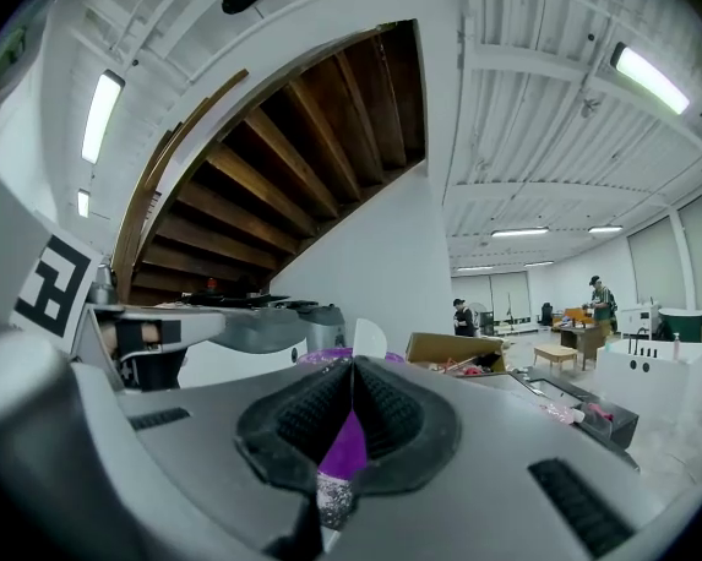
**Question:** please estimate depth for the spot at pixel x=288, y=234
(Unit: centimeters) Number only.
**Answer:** 168.1

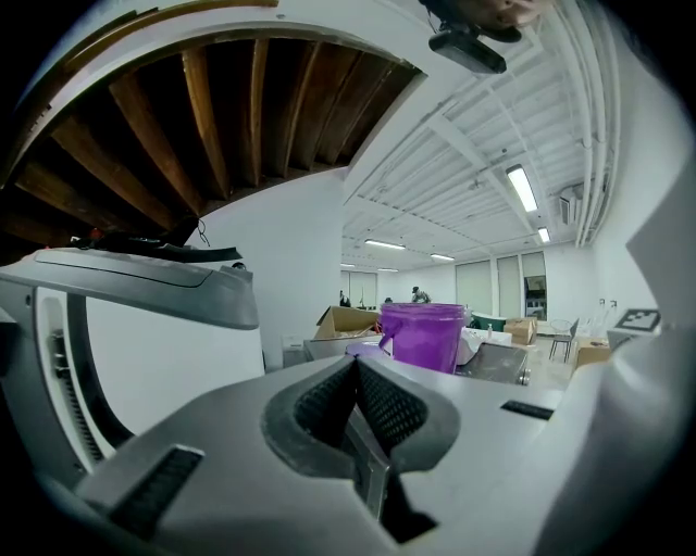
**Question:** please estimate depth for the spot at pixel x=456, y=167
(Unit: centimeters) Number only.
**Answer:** 165.3

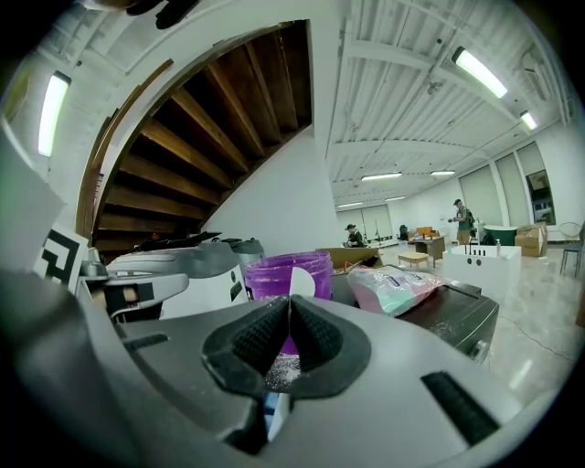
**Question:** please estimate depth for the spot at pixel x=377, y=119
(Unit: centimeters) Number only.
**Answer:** 155.7

